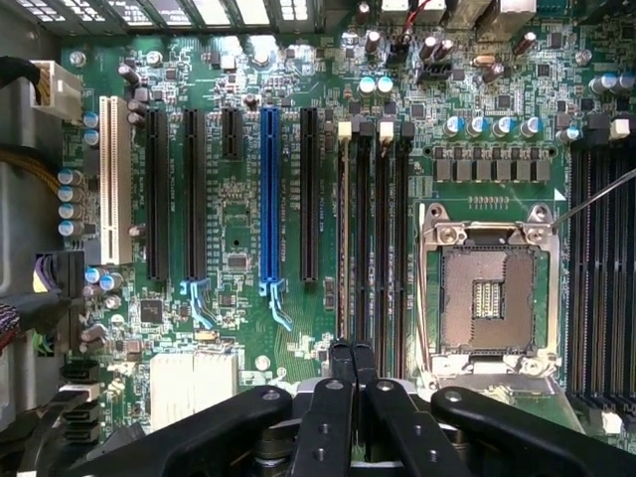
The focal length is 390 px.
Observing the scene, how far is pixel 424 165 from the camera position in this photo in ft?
0.684

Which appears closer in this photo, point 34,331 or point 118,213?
point 34,331

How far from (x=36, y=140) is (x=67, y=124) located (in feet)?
0.058

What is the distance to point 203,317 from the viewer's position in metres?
0.202

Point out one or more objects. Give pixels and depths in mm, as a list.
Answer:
- processor socket (487, 298): 208 mm

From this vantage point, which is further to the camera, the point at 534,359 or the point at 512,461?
the point at 534,359

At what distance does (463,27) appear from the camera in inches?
7.99

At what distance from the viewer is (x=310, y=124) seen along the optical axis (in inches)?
7.98

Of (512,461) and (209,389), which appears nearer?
(512,461)

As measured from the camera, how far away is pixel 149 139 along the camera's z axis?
0.201 m

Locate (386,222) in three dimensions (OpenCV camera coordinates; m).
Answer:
(0.036, -0.011, 0.207)

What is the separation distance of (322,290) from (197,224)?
76 millimetres

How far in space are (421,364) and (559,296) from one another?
0.272 ft

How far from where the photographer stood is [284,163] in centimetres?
21.0

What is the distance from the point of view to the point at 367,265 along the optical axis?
8.20 inches

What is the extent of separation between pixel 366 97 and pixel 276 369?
154 mm

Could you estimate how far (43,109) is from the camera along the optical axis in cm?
19.0

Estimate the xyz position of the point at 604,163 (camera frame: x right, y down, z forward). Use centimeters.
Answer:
(15.1, -4.2, 20.3)
